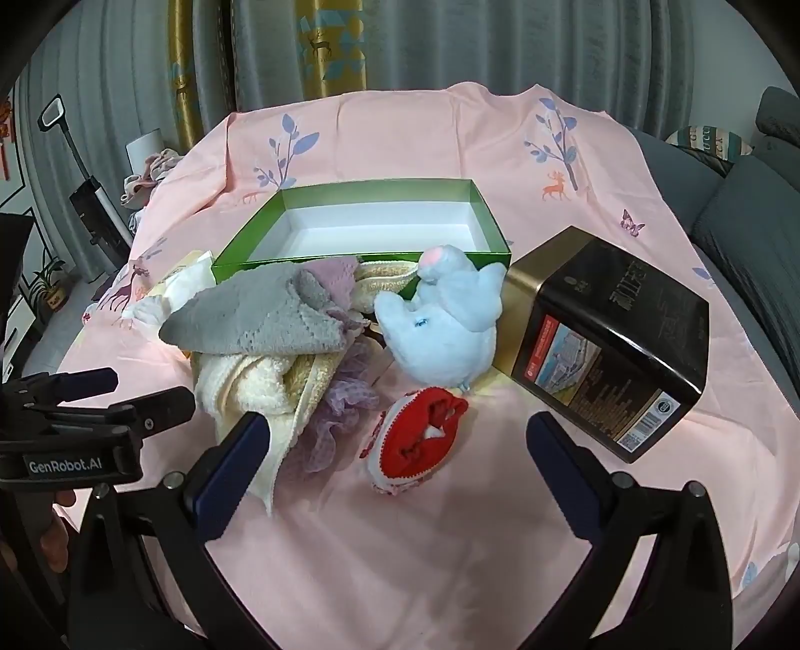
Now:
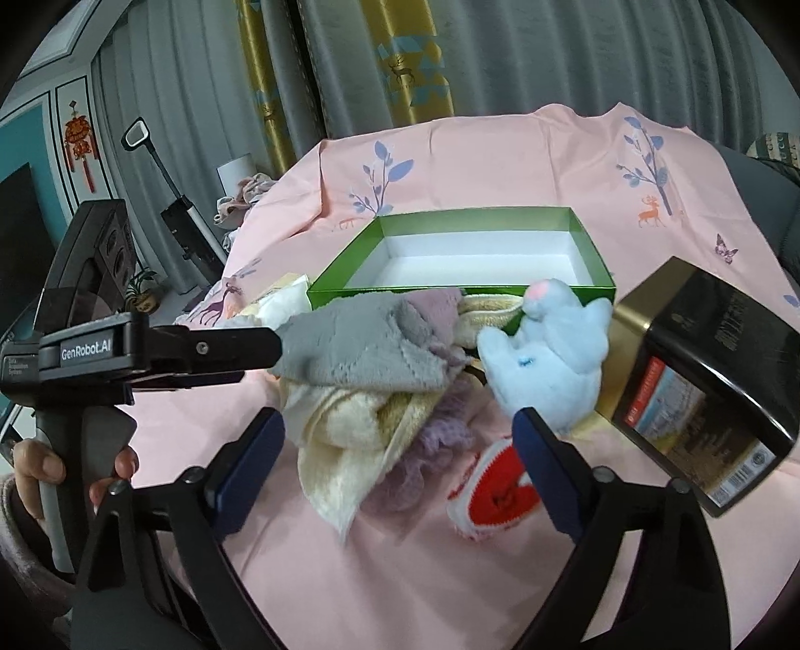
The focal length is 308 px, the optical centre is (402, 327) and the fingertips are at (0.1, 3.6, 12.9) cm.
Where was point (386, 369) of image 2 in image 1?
[288, 333]
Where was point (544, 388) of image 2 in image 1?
[439, 346]
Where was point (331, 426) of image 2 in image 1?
[242, 394]
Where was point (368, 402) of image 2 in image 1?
[274, 367]
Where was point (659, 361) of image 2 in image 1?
[553, 319]
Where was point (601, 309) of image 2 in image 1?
[494, 272]
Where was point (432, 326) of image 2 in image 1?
[330, 292]
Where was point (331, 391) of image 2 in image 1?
[239, 359]
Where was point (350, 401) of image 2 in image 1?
[257, 368]
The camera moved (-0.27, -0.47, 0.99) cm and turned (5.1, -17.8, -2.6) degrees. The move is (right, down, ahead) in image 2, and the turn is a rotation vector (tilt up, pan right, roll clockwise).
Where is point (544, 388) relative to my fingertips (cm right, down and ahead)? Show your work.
Same point in image 1: (439, 346)
Lens distortion: small
Without the rotation = (439, 346) rotated by (-5.1, 17.8, 2.6) degrees = (543, 381)
Shift in y = 381 - 388 = -7 px, too small to triangulate
Depth by eye ≈ 15.4 cm
Right of the camera ≈ 7.8 cm
Down from the camera ≈ 3.4 cm
Offset = (right, down, depth) - fingertips = (7.8, 3.4, 15.4) - (0.1, 3.6, 12.9) = (7.7, -0.2, 2.5) cm
Between the fingers? no
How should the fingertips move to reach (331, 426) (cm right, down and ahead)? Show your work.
Same point in image 1: (242, 394)
Lens distortion: noticeable, but triangulation still works here
Without the rotation = (242, 394) rotated by (-5.1, 17.8, 2.6) degrees = (344, 410)
Shift in y = 410 - 426 = -16 px
Pixels from centre = 410 - 327 = 83 px
Depth = (focal length * move down - pixels from centre * move ahead) / shift = (308 * (-0.47) - 83 * 0.99) / (-16) = (-144.76 - 82.17) / (-16) = -226.93 / (-16) = 14.2 cm
Right of the camera ≈ -3.4 cm
Down from the camera ≈ 4.9 cm
Offset = (right, down, depth) - fingertips = (-3.4, 4.9, 14.2) - (0.1, 3.6, 12.9) = (-3.5, 1.3, 1.3) cm
Between the fingers? maybe
